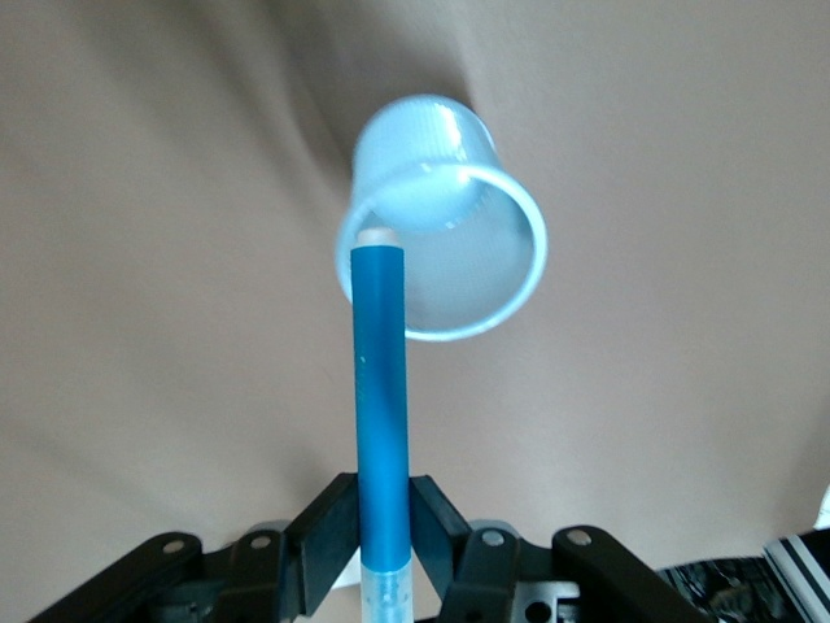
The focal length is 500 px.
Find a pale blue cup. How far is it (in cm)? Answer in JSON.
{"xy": [431, 201], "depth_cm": 28.6}
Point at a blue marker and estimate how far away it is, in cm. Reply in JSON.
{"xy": [376, 253], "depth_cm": 14.1}
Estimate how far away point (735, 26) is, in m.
0.248
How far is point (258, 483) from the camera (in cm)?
46.4
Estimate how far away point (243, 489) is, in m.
0.468
